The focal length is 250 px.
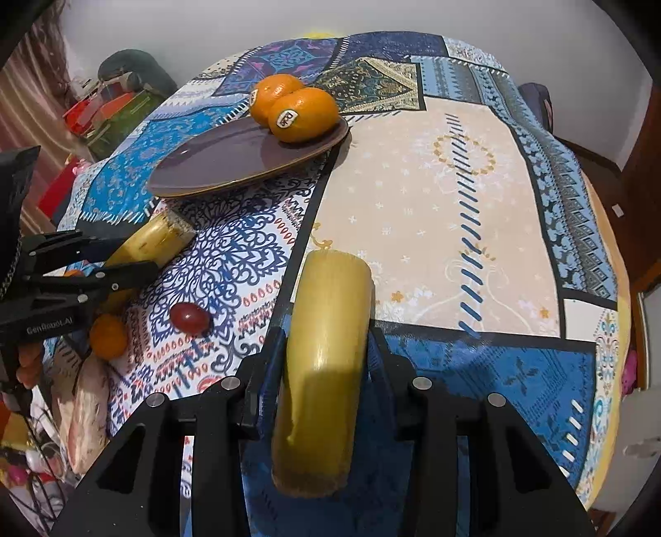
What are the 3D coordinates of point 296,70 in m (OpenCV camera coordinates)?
(-0.048, -0.372, 0.358)

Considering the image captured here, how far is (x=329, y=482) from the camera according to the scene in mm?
78

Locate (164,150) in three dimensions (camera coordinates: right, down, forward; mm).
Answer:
(-216, -167, 270)

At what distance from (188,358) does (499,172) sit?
253 millimetres

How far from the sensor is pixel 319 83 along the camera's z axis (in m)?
0.30

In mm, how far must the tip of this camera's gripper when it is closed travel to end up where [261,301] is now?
42

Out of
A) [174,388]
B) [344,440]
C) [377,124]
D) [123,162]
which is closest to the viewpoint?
[344,440]

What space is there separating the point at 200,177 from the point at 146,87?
60.43 inches

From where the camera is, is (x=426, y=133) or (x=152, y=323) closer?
(x=152, y=323)

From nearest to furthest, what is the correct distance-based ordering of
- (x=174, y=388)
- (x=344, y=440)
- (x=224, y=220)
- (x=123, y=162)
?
(x=344, y=440), (x=174, y=388), (x=224, y=220), (x=123, y=162)

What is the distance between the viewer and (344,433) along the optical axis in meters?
0.09

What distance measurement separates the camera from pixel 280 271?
0.15m

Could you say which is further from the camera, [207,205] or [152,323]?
[207,205]

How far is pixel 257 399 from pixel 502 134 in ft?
0.92

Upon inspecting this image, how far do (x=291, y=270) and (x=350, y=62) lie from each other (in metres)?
0.36

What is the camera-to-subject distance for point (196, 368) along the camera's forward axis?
124 millimetres

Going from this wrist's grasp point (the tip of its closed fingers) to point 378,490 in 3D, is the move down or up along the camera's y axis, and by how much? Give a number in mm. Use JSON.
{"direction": "down", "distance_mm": 66}

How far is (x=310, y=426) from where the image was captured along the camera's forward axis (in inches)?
3.38

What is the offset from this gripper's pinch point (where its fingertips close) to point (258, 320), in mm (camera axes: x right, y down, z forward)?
(-36, -11, 6)

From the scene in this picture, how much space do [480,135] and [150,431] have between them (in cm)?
28.8

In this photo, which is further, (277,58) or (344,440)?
(277,58)

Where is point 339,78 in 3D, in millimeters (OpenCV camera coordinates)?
(23, -270, 278)

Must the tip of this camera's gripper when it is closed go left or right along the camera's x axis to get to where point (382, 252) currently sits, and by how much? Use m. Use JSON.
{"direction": "right", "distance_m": 0.033}

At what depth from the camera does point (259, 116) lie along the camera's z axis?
225mm

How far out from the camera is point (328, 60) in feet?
1.15

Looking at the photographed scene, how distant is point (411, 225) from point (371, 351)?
8.4 cm

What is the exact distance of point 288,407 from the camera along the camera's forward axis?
9.1 centimetres
